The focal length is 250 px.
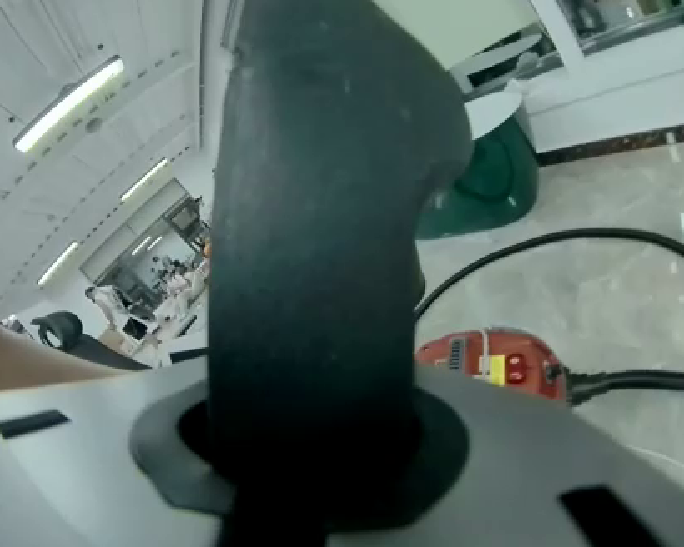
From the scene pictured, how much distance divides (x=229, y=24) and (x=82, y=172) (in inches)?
112.21

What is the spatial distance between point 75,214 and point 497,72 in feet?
19.439

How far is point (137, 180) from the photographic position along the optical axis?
11.582 ft

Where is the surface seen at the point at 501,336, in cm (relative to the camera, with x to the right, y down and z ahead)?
(31.1, 13.2, 47.1)

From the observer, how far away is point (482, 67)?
1381mm

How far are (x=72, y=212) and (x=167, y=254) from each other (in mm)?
2481

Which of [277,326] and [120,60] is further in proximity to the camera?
[120,60]

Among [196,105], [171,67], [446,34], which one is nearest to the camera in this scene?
[446,34]

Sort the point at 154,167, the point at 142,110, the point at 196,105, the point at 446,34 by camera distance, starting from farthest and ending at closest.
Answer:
the point at 154,167 → the point at 196,105 → the point at 142,110 → the point at 446,34

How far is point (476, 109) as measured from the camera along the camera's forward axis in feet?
3.528

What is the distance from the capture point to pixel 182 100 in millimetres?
2832

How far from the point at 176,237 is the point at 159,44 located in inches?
175.30

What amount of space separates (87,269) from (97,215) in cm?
163.2

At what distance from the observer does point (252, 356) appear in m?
0.059

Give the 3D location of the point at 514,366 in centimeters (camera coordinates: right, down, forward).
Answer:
(30.3, 17.3, 41.2)

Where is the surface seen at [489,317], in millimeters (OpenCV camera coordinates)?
(571, 187, 946)

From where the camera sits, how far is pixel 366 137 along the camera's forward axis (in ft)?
0.184

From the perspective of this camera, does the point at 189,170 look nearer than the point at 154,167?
No

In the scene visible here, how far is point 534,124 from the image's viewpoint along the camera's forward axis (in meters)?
1.028

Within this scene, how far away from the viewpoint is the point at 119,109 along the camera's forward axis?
1.688 meters

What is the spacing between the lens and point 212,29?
1.630 meters

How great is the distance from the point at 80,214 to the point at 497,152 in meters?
5.618
